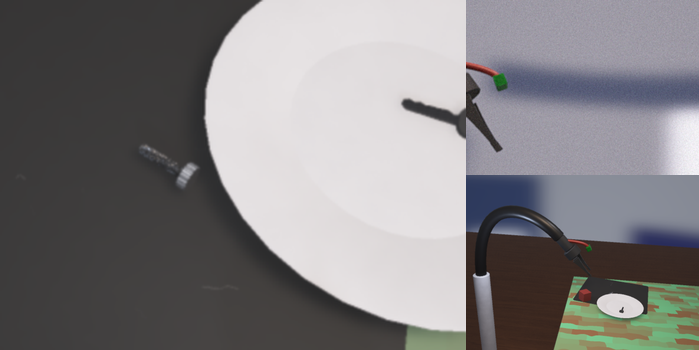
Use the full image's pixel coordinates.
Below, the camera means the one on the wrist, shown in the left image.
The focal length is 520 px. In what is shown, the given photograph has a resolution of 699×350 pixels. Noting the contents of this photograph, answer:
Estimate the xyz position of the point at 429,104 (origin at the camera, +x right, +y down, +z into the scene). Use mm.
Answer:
(111, -40, 306)

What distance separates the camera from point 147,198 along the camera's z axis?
26.5 centimetres

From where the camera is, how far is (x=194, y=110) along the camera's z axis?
0.962ft

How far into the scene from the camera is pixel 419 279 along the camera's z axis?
0.247 meters

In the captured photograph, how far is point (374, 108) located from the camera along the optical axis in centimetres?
30.1

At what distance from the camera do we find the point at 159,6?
0.328 m

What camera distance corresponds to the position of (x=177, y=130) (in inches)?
11.26

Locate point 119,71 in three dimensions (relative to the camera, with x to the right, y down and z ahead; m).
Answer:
(-0.066, -0.061, 0.301)

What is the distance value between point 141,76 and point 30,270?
12.5 cm

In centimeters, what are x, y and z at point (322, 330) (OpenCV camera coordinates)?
(4.1, 7.1, 24.4)

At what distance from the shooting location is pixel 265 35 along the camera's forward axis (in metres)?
0.306

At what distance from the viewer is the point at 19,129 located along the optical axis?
276mm

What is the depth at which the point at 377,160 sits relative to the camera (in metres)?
0.285
